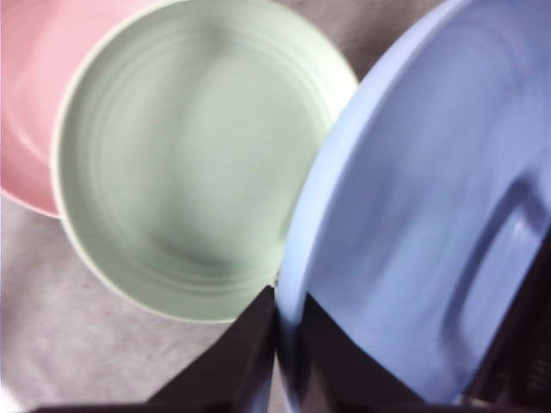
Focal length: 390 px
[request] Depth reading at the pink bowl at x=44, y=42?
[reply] 31.7 cm
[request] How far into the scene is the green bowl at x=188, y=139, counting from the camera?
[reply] 24.8 cm
